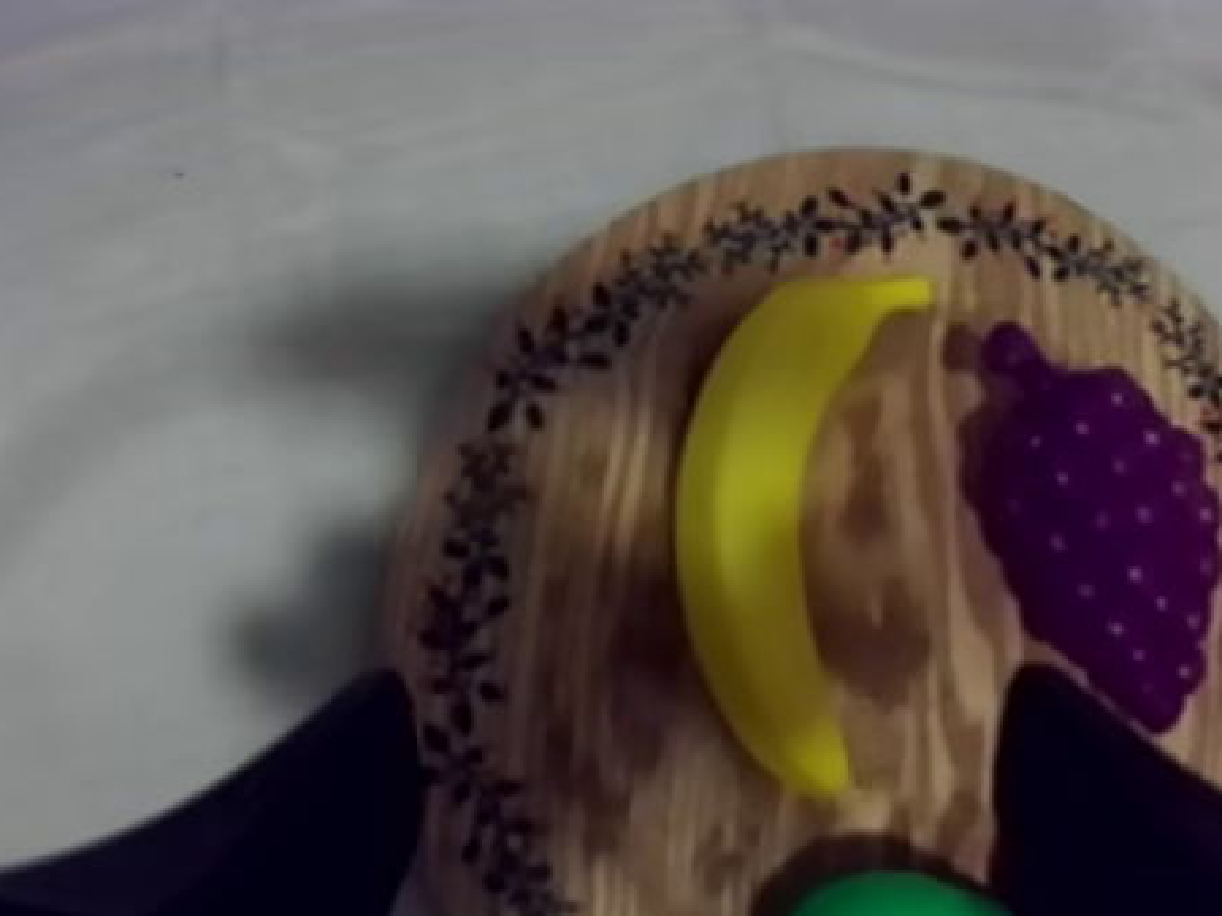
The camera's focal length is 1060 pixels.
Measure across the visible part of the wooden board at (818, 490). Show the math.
Physical size ≈ 20.1 cm
Opposite edges: (739, 170), (907, 843)
Apparent size = √((907 − 739)² + (843 − 170)²) = 694 px
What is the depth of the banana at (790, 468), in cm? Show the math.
Physical size ≈ 12.6 cm
Opposite edges: (744, 744), (822, 279)
Apparent size = √((822 − 744)² + (744 − 279)²) = 471 px
Depth = focal length × physical size ÷ apparent size = 1060 × 12.6 ÷ 471 = 28.4 cm
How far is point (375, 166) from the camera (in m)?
0.275
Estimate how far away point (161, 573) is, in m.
0.250
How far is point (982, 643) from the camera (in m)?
0.306
